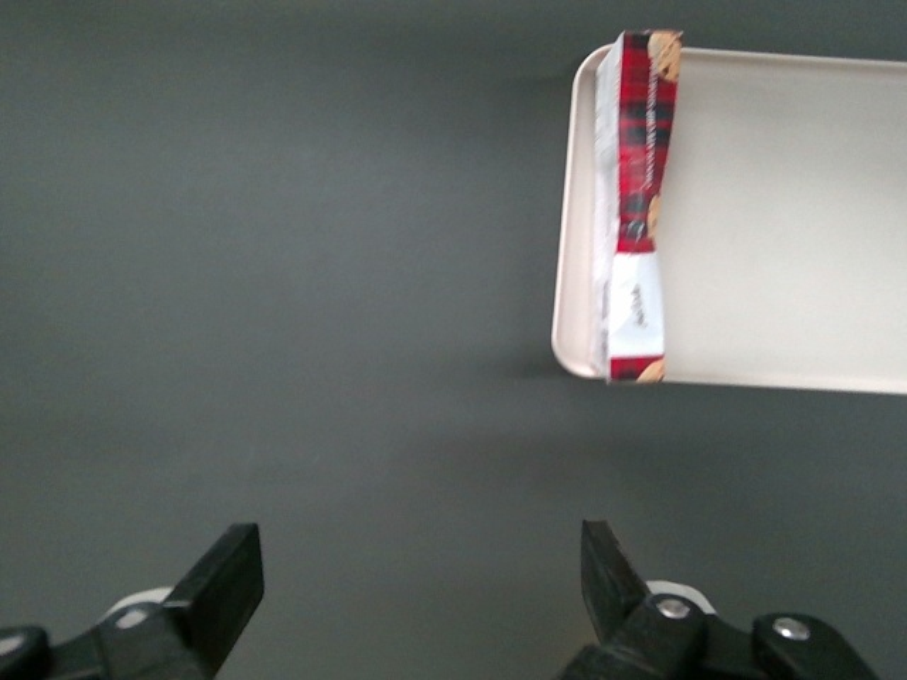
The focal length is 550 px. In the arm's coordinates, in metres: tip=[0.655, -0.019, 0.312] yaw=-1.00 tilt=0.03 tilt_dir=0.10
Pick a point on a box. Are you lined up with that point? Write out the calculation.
Box: at (637, 213)
Where the gripper would land: (436, 360)
Gap right in the picture ≈ 0.147 m
Gap up in the picture ≈ 0.114 m
Picture right, in the arm's axes = (cos(yaw), sin(yaw)) = (cos(-1.00), sin(-1.00)) = (0.540, -0.841)
Picture up, in the arm's axes = (-sin(yaw), cos(yaw)) = (0.841, 0.540)
Move = gap right × picture right + gap up × picture up = 0.147 × (0.540, -0.841) + 0.114 × (0.841, 0.540) = (0.175, -0.062) m
New position = tip + move = (0.655, -0.019) + (0.175, -0.062) = (0.830, -0.081) m
Distance to move = √(0.175² + (-0.062)²) = 0.186 m
Lined up (within 0.02 m)? 0.186 ≥ 0.02, so no
